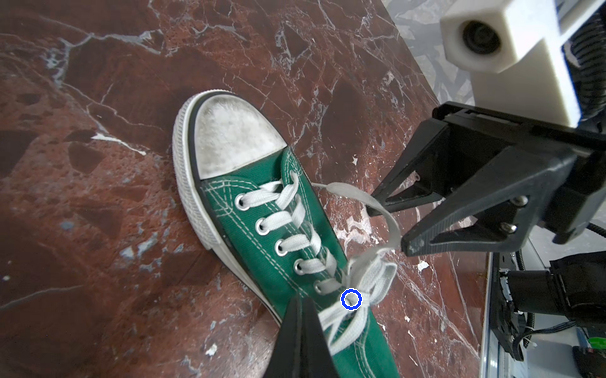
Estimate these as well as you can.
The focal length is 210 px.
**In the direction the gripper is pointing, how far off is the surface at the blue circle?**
0.6 inches.

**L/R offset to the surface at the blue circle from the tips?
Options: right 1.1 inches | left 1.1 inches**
right 1.1 inches

